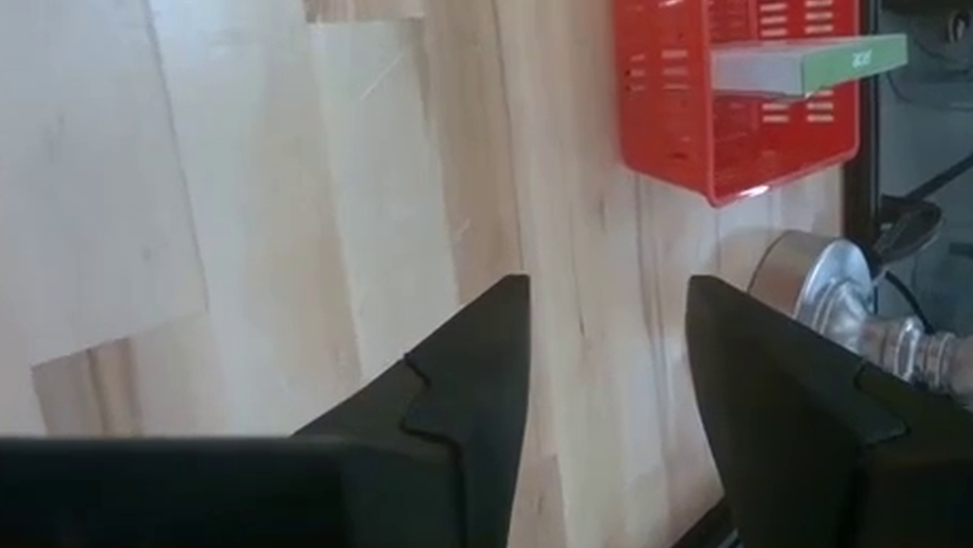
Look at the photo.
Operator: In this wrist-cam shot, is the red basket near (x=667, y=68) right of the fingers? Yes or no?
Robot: Yes.
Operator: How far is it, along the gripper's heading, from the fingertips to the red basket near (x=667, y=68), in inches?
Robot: 7.5
